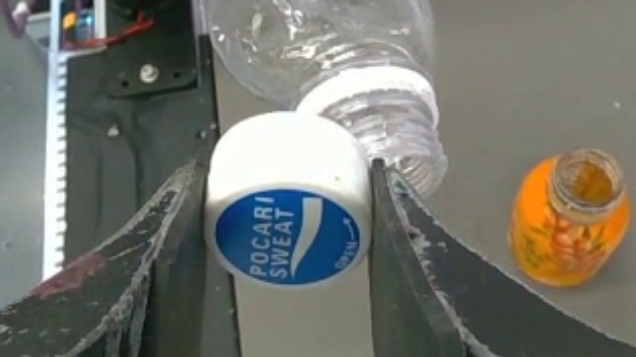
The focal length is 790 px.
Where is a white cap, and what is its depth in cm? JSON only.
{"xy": [287, 186], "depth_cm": 12.6}
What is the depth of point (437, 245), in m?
0.104
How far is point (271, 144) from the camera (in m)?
0.131
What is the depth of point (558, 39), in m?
0.595
